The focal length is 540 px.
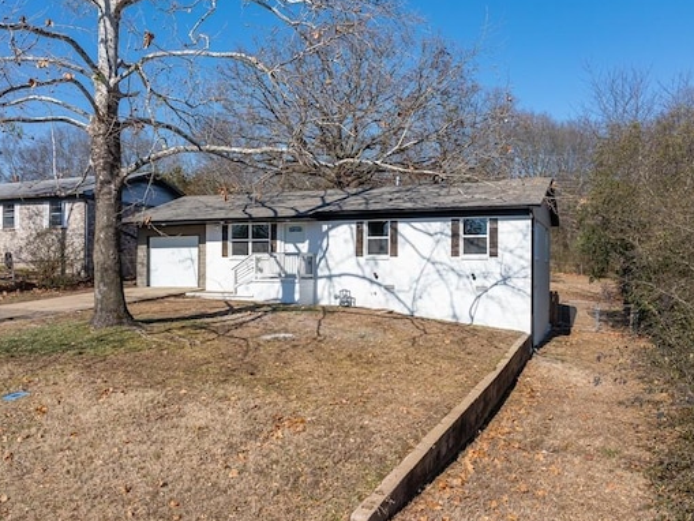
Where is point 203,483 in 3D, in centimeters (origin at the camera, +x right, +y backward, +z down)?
(-126, -470, 196)

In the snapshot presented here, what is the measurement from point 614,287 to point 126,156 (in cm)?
2075

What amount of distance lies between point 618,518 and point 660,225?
683 centimetres

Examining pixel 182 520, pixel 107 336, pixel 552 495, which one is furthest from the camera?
pixel 107 336

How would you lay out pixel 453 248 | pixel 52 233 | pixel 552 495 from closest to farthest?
pixel 552 495, pixel 453 248, pixel 52 233

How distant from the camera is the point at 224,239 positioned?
58.6 ft

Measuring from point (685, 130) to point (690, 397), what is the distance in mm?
12602

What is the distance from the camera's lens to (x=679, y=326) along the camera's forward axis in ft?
23.6

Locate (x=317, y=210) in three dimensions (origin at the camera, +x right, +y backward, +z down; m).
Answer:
(-0.89, -16.03, -1.46)

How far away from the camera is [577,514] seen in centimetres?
506

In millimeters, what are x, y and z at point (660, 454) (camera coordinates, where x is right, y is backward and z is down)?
(3365, -5852, 2088)

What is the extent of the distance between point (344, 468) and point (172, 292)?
13.8m

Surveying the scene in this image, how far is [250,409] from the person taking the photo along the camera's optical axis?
6229mm

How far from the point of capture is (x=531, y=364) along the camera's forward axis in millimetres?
12101

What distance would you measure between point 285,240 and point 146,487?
12536 millimetres

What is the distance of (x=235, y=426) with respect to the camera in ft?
19.0

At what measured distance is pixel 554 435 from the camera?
24.4ft

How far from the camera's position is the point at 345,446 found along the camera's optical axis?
18.2ft

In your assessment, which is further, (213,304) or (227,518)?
(213,304)

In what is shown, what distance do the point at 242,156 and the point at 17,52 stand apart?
489 centimetres

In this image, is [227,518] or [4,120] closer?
[227,518]

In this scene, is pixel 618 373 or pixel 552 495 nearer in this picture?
pixel 552 495

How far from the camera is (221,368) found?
7779 millimetres
